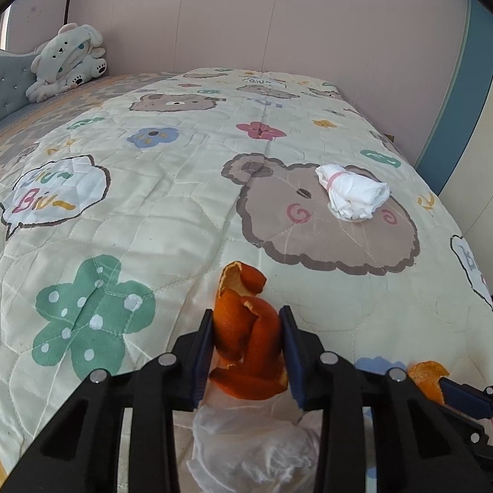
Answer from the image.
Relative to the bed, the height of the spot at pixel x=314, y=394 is 53 millimetres.
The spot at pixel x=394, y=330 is 0 millimetres above the bed.
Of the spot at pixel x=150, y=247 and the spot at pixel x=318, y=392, the spot at pixel x=318, y=392 is higher.
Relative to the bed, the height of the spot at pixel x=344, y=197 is 20 millimetres.
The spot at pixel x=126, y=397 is 44 millimetres above the bed.
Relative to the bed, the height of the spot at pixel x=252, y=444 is 33 millimetres.
